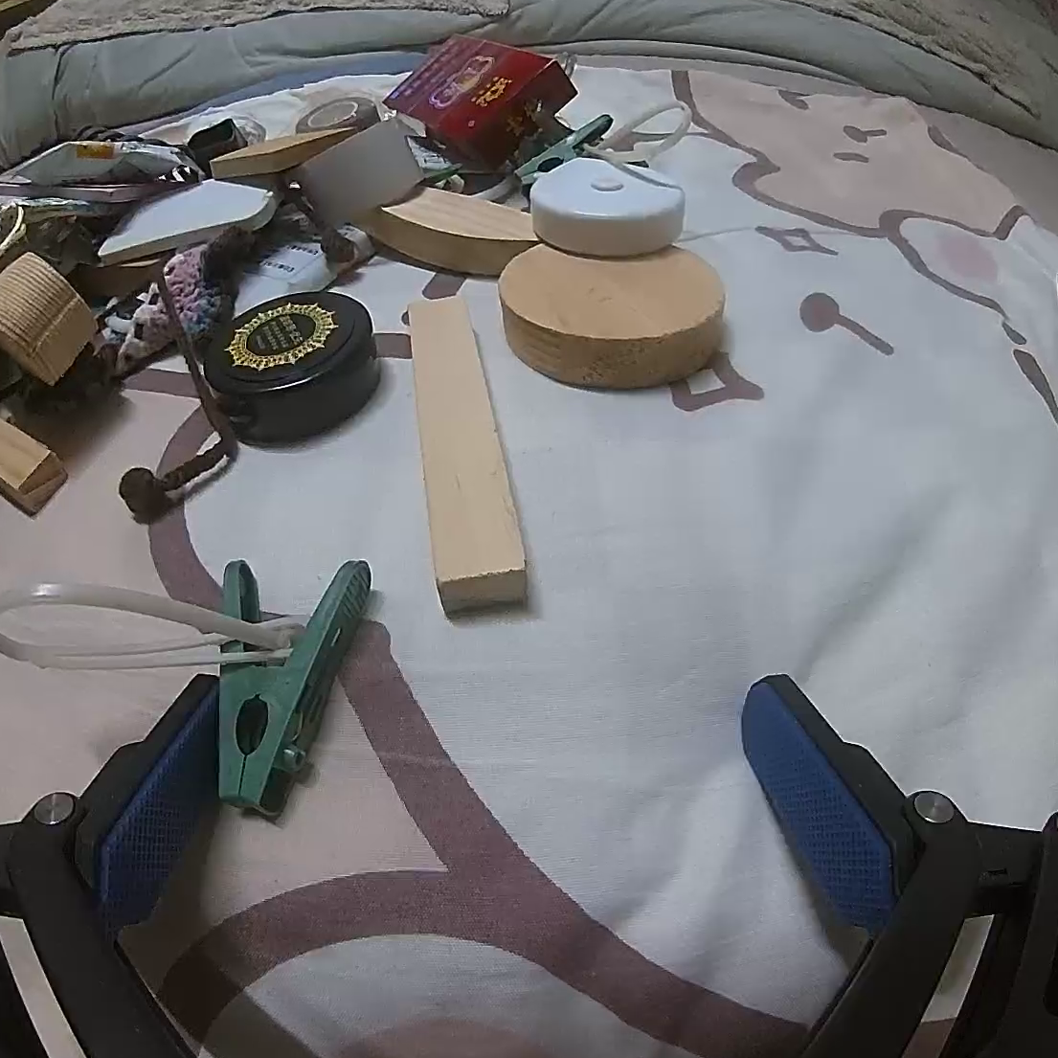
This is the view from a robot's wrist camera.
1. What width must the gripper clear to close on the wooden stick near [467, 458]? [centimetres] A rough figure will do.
It's about 2 cm across.
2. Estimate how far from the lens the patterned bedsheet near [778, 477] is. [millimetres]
127 mm from the camera.
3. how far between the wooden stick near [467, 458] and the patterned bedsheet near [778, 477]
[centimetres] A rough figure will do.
I'd say 7 cm.
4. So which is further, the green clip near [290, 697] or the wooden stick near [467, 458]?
The wooden stick is the farther one.
